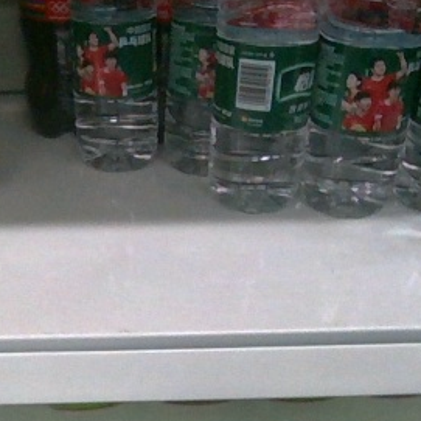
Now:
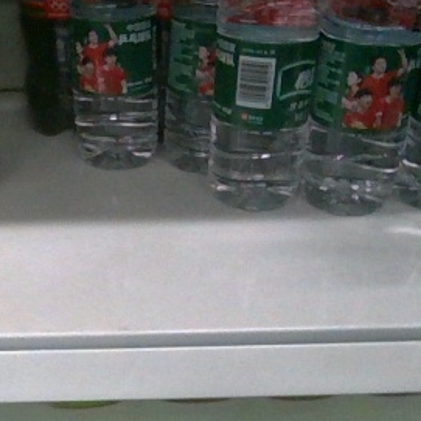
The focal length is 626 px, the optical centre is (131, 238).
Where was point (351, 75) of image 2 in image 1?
[351, 77]
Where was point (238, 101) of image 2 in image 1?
[238, 104]
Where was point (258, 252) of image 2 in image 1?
[258, 254]
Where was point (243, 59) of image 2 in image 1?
[242, 62]
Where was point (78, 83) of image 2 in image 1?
[78, 85]
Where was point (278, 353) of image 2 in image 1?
[279, 355]
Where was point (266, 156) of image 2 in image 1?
[266, 158]
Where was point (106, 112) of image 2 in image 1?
[106, 114]
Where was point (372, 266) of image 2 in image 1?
[371, 268]
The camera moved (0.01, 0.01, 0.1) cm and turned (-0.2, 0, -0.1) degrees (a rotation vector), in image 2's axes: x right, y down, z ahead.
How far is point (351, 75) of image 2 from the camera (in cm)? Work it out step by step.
Match in image 1: (351, 77)
Lens distortion: small
With the camera's turn undone = (351, 77) rotated by (0.2, 0, 0.1) degrees = (351, 75)
Disparity in x = 351 - 351 = 0 px, too small to triangulate
Depth ~ 37.7 cm
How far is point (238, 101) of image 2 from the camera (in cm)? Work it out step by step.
Match in image 1: (238, 104)
Lens distortion: small
With the camera's turn undone = (238, 104) rotated by (0.2, 0, 0.1) degrees = (238, 102)
Disparity in y = 102 - 101 = 1 px, too small to triangulate
Depth ~ 39.6 cm
